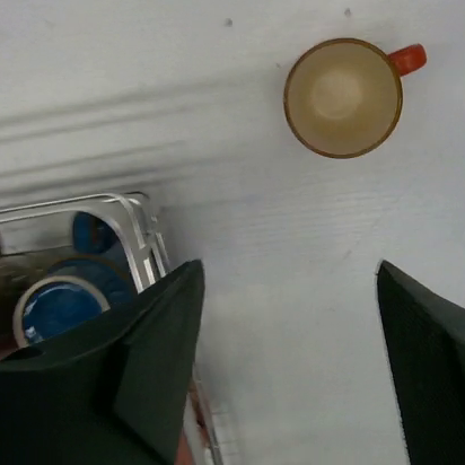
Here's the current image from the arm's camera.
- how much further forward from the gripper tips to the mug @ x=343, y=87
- 12.3 cm
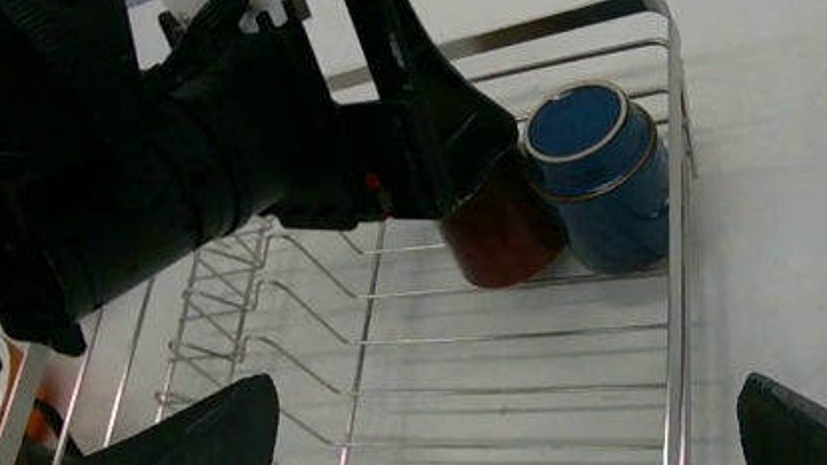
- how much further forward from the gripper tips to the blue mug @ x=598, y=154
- 17.6 cm
